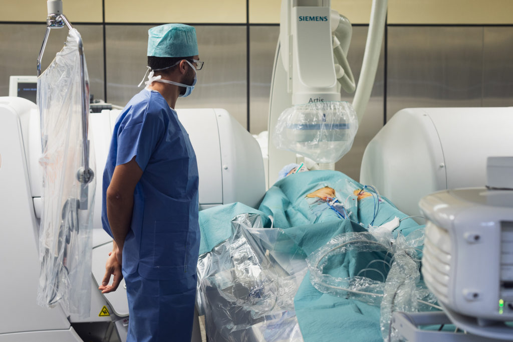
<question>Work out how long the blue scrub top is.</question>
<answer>0.70 meters</answer>
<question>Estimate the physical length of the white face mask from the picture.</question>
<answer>0.21 meters</answer>
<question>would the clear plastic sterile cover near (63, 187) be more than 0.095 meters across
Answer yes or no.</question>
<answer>Yes</answer>
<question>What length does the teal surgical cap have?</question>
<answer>0.19 meters</answer>
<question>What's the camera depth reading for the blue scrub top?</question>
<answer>2.76 meters</answer>
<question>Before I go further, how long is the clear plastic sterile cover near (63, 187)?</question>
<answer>1.00 meters</answer>
